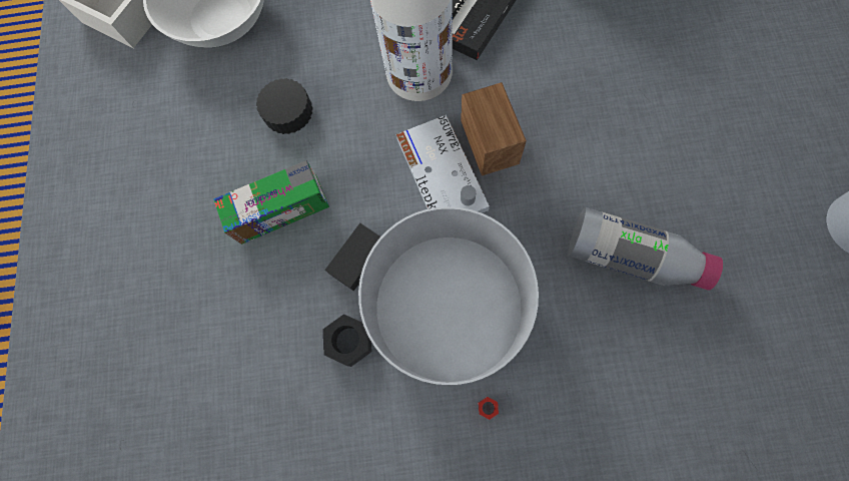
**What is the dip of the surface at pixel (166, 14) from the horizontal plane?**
Approximately 57 deg.

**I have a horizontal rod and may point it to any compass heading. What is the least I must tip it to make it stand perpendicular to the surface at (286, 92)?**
Approximately 90 deg.

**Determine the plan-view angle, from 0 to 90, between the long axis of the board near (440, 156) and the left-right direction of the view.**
Approximately 68 deg.

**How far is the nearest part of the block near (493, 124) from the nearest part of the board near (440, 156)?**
Approximately 0.3 in.

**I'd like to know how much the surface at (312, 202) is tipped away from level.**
Approximately 90 deg.

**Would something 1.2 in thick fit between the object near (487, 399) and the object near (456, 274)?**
No.

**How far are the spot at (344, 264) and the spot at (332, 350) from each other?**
Approximately 3.0 in.

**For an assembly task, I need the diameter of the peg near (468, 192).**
Approximately 0.5 in.

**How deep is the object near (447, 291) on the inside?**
Approximately 3.0 in.

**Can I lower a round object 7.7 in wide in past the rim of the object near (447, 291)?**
No.

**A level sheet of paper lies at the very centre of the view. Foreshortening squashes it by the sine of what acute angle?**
Approximately 74 deg.

